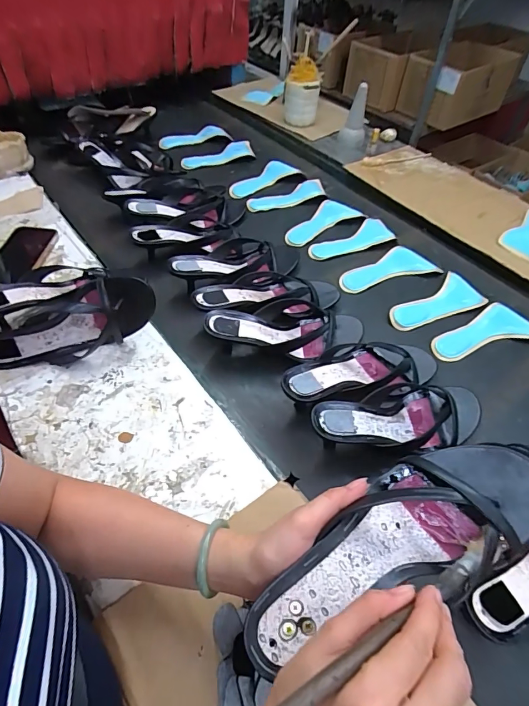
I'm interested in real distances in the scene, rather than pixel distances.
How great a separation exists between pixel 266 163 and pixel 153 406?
76.3cm

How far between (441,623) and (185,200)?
2.671ft

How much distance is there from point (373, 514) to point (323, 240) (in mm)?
629

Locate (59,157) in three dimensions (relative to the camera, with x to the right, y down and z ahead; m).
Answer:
(-0.516, -0.492, 0.996)

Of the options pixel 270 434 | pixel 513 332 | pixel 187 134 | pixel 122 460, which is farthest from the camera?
pixel 187 134

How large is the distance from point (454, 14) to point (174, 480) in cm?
236.6

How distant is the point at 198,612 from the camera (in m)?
0.381

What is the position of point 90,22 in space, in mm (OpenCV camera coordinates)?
(-380, -718, 866)

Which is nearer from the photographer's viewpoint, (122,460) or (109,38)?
(122,460)

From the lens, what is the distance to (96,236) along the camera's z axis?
84.3 centimetres

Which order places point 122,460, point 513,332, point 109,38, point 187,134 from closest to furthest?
point 122,460, point 513,332, point 109,38, point 187,134

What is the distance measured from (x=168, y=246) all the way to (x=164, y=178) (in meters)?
0.195

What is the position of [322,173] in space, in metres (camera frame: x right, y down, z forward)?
(0.147, -0.464, 1.047)

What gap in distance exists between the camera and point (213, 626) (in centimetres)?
37.2

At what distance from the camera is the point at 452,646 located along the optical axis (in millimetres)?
221

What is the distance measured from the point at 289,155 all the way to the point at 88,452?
921 mm

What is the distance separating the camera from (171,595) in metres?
0.387

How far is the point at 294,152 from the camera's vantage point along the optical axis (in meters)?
1.103

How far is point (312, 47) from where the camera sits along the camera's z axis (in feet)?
3.642

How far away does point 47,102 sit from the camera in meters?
1.009

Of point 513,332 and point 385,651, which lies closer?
point 385,651

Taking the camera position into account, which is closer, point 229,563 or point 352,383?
point 229,563

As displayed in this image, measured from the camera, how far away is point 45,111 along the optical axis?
101.2 cm
